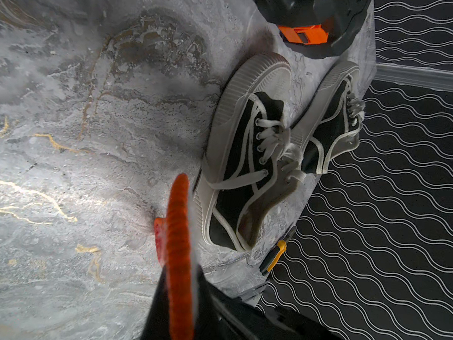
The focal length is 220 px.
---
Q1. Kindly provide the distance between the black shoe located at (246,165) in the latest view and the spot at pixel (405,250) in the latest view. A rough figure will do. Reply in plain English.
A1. It comes to 638 mm.

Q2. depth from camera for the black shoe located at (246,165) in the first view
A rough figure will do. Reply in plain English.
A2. The black shoe located at (246,165) in the first view sits about 266 mm away.

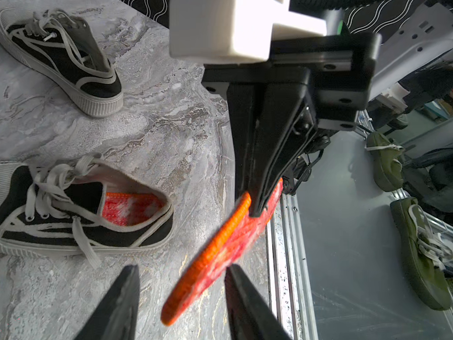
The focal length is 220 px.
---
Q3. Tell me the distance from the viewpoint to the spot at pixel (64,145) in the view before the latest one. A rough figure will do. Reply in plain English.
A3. Maybe 154 mm.

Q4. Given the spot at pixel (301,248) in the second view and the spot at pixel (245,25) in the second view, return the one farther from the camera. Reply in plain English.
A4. It's the spot at pixel (301,248) in the second view.

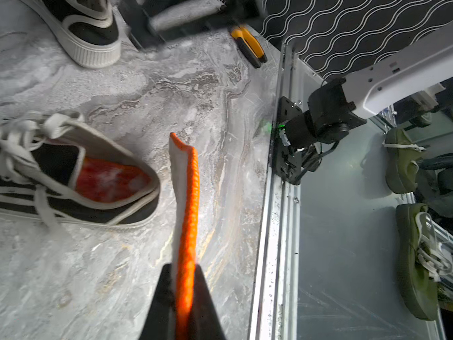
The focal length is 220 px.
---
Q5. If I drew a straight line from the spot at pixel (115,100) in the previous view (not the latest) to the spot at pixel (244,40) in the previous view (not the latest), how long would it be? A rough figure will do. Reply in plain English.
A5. roughly 315 mm

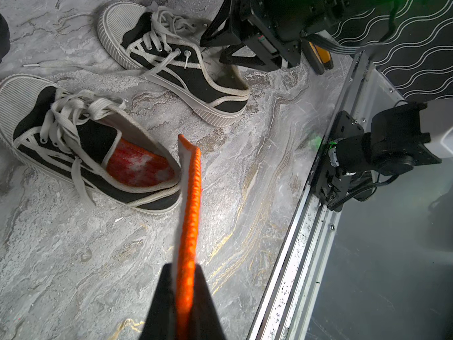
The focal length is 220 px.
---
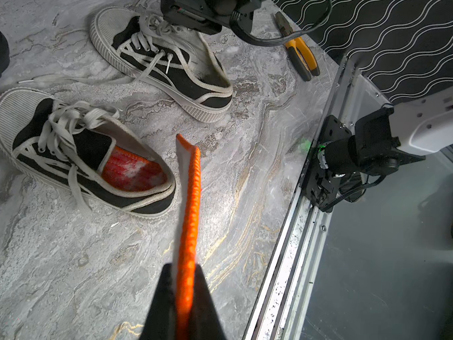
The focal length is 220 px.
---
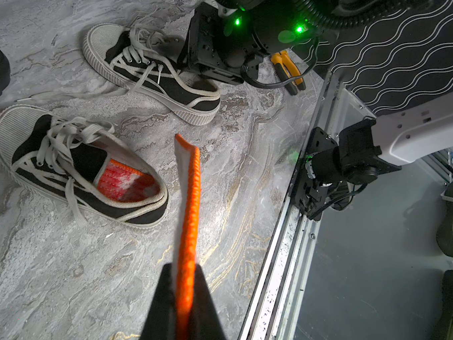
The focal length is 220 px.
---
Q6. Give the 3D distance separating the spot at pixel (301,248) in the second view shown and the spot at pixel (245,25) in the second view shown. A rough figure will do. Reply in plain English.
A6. It's about 462 mm.

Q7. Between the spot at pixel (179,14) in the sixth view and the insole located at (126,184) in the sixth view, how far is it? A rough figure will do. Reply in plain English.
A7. Just about 369 mm.

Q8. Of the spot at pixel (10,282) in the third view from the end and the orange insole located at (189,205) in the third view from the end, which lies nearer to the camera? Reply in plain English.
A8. That would be the orange insole located at (189,205) in the third view from the end.

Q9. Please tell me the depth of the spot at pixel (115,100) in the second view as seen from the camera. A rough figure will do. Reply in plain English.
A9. The spot at pixel (115,100) in the second view sits about 329 mm away.

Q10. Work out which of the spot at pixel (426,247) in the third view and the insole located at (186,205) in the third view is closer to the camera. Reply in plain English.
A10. Closer: the insole located at (186,205) in the third view

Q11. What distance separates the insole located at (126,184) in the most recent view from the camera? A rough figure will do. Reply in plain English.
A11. Looks like 288 mm.

